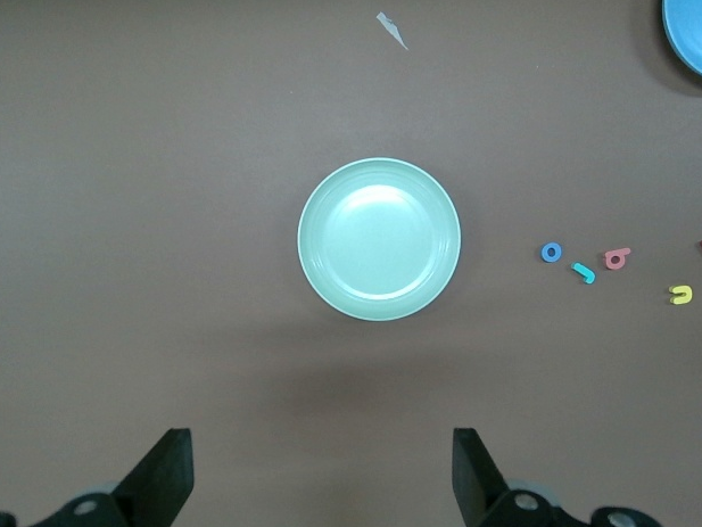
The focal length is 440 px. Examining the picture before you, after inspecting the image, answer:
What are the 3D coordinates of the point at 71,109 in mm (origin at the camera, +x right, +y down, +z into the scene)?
(-347, -190, 546)

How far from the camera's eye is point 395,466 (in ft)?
1.94

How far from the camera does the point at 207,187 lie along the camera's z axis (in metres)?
0.55

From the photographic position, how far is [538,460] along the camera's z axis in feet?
1.93

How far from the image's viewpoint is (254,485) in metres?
0.59

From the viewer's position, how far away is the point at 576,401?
58.0 centimetres

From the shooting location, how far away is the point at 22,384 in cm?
58.3

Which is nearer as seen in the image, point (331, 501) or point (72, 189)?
point (72, 189)

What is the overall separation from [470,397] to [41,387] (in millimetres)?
573

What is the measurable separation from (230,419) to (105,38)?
50.4cm

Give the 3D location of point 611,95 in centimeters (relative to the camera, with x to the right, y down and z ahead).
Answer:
(31.9, -20.6, 53.9)

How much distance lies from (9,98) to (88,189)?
0.466ft

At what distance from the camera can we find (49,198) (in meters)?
0.56

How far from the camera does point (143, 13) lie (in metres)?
0.53

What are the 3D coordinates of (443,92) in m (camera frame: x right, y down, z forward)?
(0.113, -0.208, 0.540)

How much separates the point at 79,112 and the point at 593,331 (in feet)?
2.33

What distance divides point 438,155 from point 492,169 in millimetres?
69

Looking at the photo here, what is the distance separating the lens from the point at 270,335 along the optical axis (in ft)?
1.88

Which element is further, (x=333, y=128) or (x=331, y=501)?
(x=331, y=501)

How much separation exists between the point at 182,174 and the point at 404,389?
15.61 inches
